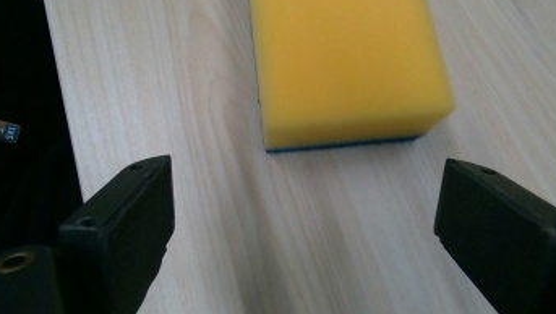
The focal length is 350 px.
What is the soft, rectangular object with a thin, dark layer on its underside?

A sponge

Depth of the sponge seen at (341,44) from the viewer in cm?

12.9

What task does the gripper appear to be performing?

The gripper appears to be approaching a sponge on a table, possibly to pick it up.

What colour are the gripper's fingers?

The gripper's fingers are black.

